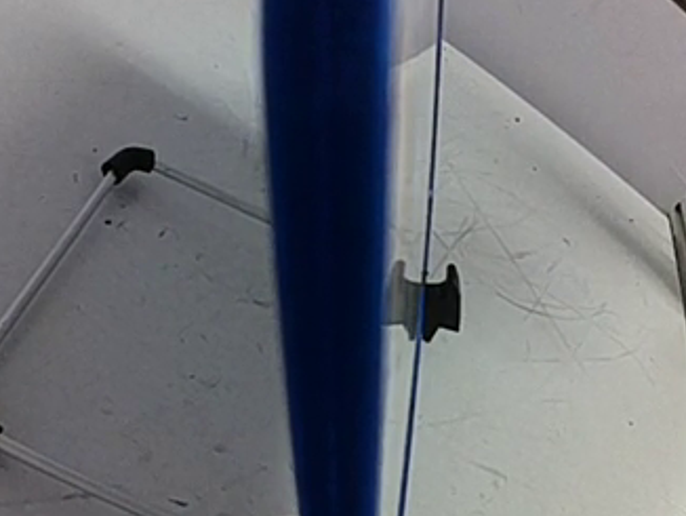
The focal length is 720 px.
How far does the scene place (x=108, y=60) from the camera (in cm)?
36.9

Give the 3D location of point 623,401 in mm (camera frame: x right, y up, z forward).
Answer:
(169, -87, 405)

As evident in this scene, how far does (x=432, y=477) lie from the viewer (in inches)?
11.20

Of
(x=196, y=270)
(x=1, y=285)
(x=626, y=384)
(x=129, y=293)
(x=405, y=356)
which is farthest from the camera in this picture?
(x=626, y=384)

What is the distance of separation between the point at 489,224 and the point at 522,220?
45 millimetres

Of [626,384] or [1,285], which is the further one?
[626,384]

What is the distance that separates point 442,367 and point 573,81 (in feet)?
1.55

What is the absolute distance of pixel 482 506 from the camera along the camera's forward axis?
28.7 cm

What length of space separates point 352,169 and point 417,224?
377 millimetres

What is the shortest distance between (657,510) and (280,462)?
222 mm

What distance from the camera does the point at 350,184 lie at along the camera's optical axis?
0.142 ft

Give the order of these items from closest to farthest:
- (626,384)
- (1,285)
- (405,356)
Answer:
(1,285), (405,356), (626,384)

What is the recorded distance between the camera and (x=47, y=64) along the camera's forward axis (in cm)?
33.9

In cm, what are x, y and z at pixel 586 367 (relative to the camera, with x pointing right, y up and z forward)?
(14.4, -6.5, 40.6)

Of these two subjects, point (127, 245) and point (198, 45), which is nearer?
point (127, 245)

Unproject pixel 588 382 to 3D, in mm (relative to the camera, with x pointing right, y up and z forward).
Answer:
(142, -73, 397)

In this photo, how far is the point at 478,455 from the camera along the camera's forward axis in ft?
1.01

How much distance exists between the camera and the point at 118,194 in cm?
30.3

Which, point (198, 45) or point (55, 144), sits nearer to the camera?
point (55, 144)

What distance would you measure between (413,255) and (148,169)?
0.15 m

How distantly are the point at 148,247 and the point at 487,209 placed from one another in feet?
0.86

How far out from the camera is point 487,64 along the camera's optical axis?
0.73 m

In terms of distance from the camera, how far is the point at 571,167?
630mm
